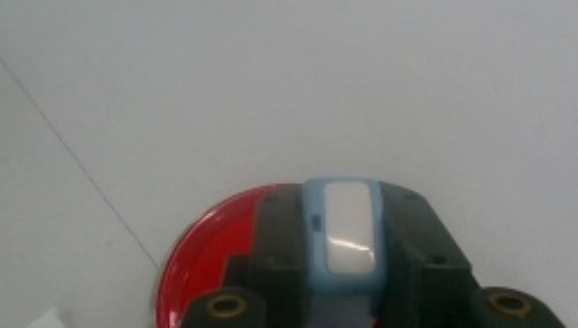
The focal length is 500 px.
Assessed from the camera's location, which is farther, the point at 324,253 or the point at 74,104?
the point at 74,104

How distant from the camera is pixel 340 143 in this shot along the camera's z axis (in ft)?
0.62

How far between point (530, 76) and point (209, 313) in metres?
0.19

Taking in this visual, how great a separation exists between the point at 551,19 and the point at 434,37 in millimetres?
55

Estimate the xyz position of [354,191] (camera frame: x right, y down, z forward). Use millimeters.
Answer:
(12, 5, 94)

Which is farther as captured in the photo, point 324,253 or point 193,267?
point 193,267

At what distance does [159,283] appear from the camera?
0.14 m

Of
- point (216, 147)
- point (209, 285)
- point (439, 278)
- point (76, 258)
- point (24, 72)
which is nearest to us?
point (439, 278)

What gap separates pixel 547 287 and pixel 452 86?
0.09m

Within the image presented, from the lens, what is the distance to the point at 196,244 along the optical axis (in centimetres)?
14.9

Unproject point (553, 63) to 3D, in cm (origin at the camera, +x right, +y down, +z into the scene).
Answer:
(11.1, -4.2, 21.1)

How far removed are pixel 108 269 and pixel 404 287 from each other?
11.5cm

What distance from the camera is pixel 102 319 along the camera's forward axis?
150 millimetres

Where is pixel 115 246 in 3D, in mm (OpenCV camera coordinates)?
(-58, 28, 166)

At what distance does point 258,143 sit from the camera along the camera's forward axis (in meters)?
0.19

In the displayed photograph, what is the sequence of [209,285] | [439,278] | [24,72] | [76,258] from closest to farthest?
1. [439,278]
2. [209,285]
3. [76,258]
4. [24,72]

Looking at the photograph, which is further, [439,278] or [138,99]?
[138,99]

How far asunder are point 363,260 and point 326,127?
4.40 inches

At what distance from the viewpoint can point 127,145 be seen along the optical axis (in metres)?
0.19

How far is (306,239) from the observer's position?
0.09 m

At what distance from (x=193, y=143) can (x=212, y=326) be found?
13.2cm

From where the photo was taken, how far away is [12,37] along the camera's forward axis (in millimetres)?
230

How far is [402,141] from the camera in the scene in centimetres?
18.8
